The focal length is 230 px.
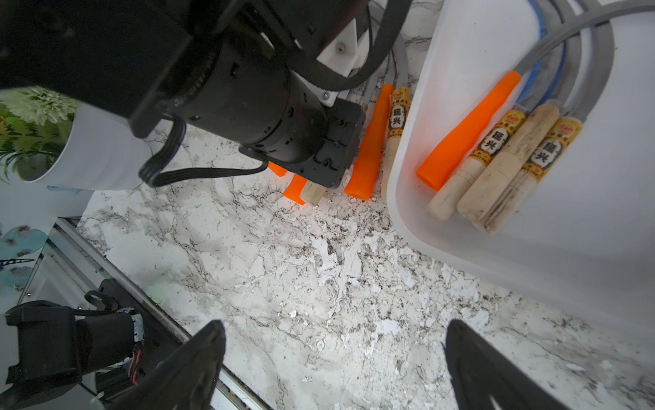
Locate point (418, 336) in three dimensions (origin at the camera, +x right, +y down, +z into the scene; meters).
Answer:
(0.094, 0.130, 0.241)

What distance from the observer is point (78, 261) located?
0.418m

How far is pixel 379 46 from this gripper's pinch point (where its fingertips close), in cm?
11.8

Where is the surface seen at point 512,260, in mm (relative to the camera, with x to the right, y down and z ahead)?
(183, 53, 228)

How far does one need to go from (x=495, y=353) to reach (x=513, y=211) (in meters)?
0.188

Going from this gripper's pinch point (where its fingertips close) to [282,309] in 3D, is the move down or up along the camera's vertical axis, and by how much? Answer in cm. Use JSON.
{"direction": "down", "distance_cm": 7.4}

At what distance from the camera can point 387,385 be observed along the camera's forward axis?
0.240m

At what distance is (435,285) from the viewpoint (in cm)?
24.5

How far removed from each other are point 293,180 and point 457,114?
0.213m

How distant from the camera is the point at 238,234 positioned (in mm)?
331

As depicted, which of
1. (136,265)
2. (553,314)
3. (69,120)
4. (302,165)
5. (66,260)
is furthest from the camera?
(66,260)

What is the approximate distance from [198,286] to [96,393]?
166mm

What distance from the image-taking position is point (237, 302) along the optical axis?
311 millimetres

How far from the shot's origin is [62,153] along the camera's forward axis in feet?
0.963

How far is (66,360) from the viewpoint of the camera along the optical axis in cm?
24.8

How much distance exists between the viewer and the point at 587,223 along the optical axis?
0.215 meters

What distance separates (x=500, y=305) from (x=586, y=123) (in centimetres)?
19.1

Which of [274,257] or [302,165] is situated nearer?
[302,165]

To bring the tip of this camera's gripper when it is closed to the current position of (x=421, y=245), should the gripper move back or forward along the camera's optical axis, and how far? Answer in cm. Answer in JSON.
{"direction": "forward", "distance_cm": 9.5}

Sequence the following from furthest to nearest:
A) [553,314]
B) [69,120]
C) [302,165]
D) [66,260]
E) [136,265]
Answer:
1. [66,260]
2. [136,265]
3. [69,120]
4. [553,314]
5. [302,165]

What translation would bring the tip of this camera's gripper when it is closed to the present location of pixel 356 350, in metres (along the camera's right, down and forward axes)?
(0.030, 0.102, 0.160)

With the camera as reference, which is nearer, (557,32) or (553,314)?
(553,314)

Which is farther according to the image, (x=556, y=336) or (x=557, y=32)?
(x=557, y=32)

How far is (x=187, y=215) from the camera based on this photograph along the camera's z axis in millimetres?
367

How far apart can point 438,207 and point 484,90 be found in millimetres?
148

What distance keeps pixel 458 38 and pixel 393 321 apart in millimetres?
329

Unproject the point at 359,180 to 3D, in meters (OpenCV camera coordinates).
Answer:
(0.036, -0.025, 0.270)
